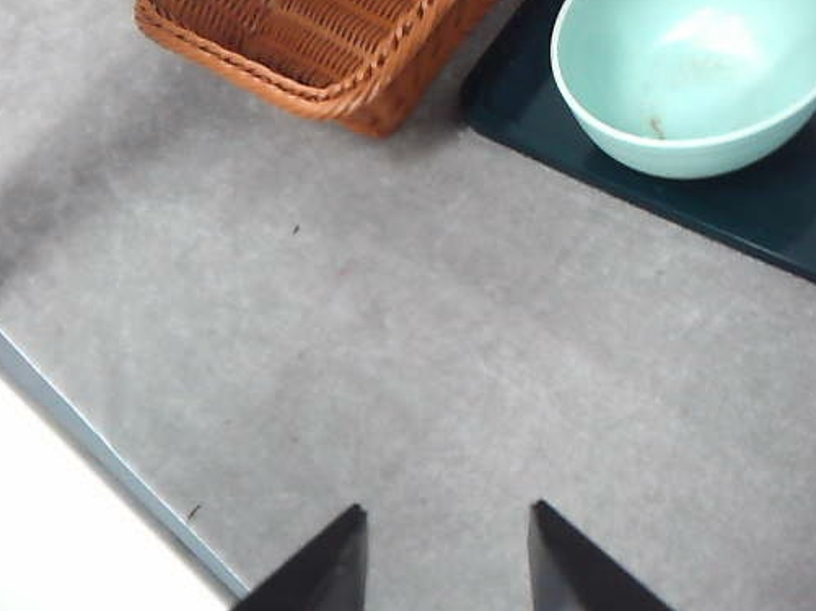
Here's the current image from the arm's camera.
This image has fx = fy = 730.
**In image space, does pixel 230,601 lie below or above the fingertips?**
In the picture, pixel 230,601 is below the fingertips.

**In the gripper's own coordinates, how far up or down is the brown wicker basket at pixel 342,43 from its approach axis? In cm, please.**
The gripper should go 8.4 cm up.

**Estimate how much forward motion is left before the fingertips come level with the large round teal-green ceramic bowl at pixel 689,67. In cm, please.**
Around 28.4 cm forward.

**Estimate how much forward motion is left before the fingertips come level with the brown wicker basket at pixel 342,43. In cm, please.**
Around 37.1 cm forward.

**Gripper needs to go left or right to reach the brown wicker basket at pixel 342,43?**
I'd say left.

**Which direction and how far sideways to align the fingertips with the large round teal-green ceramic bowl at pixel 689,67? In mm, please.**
Maybe 120 mm right.

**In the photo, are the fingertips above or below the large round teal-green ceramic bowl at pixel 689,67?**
The fingertips appear below the large round teal-green ceramic bowl at pixel 689,67 in the photo.

